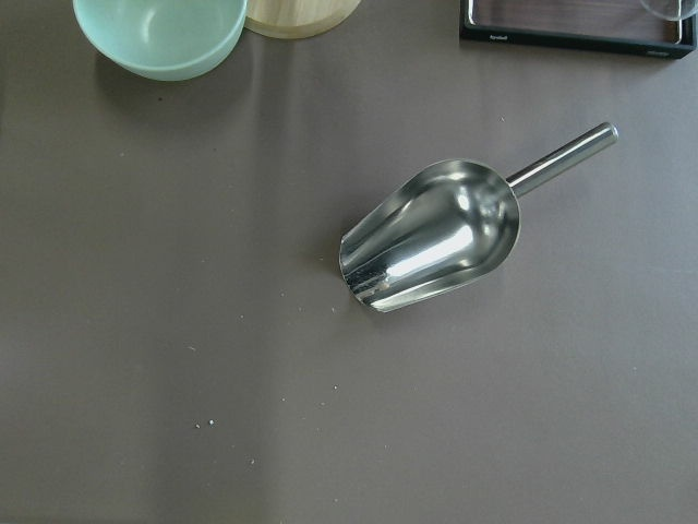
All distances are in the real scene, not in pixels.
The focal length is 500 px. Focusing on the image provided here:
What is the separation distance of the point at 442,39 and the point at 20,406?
0.471 meters

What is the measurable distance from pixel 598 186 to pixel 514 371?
0.180 m

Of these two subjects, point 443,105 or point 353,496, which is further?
point 443,105

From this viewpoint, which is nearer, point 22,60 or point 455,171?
point 455,171

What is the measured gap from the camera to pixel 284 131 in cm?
43.8

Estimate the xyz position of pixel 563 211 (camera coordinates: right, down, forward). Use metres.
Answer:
(0.186, -0.043, 0.440)

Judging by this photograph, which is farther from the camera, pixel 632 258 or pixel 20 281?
pixel 632 258

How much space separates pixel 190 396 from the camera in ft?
1.327

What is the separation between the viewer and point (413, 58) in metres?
0.453

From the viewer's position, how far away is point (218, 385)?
0.407 metres

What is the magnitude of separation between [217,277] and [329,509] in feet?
0.675

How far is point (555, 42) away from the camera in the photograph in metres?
0.454

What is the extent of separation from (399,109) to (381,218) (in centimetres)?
11.0

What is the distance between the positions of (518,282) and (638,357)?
119 millimetres

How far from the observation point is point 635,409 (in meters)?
0.419

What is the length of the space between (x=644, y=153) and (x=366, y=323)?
0.291m

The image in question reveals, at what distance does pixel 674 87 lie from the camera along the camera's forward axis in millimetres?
461

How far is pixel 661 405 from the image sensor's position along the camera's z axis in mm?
420

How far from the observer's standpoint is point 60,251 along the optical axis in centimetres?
41.5

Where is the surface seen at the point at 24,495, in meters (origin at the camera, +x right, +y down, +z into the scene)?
(-0.252, 0.182, 0.388)

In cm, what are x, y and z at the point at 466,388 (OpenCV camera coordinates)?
(9.5, 10.5, 41.6)
